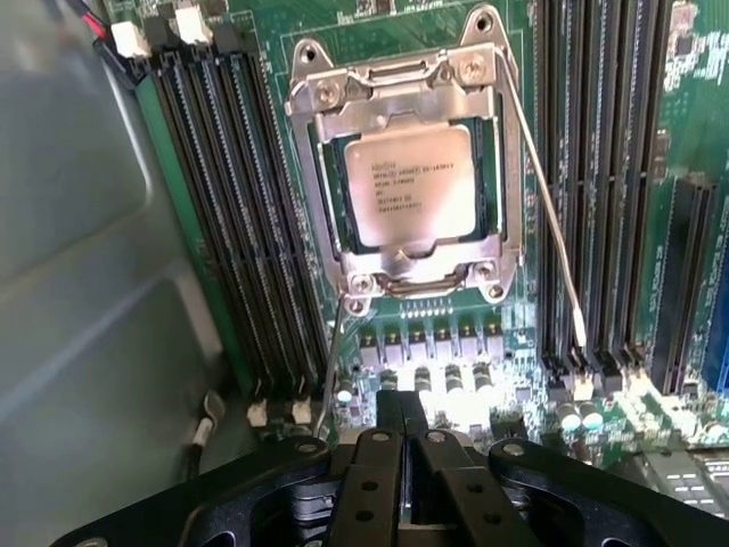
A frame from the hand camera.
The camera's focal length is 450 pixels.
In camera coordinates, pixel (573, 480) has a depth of 87 mm.
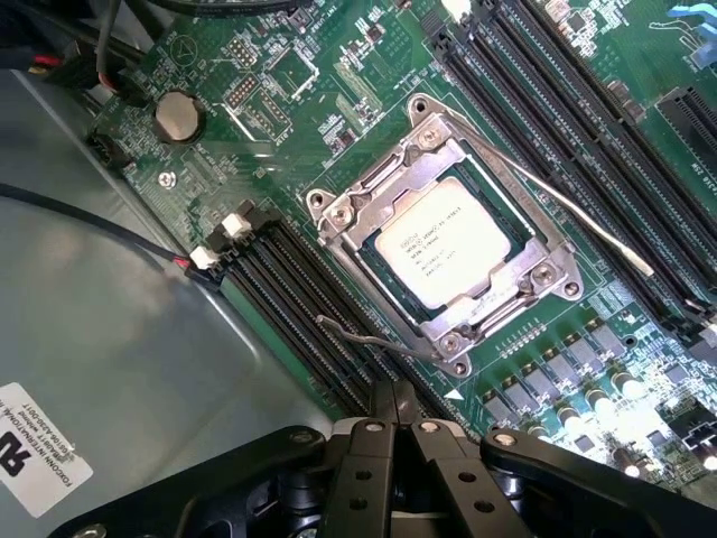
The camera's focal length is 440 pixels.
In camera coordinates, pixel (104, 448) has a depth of 115 mm.
